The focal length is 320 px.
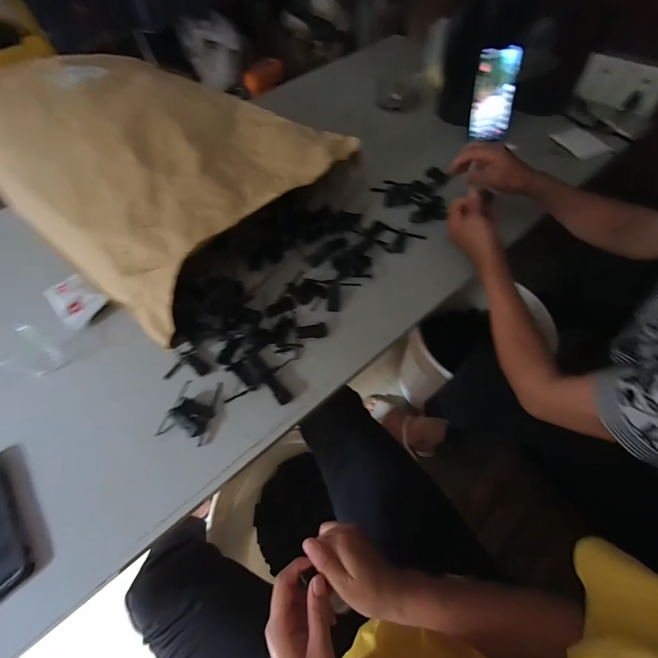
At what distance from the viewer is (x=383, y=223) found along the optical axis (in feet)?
1.902

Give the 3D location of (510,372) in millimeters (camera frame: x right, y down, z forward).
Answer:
(260, 62, 452)

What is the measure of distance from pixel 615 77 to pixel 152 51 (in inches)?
71.99

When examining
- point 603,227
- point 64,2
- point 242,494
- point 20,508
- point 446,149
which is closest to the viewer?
point 20,508

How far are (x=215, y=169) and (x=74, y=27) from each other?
1.597 m

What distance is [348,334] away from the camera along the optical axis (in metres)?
0.478

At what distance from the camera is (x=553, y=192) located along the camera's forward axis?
537 millimetres

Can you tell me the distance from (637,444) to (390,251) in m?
0.402

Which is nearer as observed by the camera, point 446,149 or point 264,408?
point 264,408

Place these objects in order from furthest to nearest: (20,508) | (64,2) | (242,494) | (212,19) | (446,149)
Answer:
(212,19)
(64,2)
(446,149)
(242,494)
(20,508)

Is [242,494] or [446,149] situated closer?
[242,494]

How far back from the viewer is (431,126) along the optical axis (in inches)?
31.09

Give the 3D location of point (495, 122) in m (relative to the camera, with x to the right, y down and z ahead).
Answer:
(0.368, -0.454, 0.694)

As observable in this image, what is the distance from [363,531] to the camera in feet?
1.510

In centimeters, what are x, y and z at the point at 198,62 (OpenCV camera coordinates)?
(-66.4, -135.3, 160.1)

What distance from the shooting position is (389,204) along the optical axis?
628 mm

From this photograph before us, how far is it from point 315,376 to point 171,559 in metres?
0.364

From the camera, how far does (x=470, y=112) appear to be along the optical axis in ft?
2.217

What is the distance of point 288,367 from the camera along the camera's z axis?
453 millimetres

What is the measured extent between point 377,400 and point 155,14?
190.6 cm

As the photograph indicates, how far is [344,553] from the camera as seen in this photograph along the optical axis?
0.326 metres

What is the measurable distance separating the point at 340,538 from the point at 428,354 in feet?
1.452

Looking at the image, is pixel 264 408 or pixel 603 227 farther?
pixel 603 227
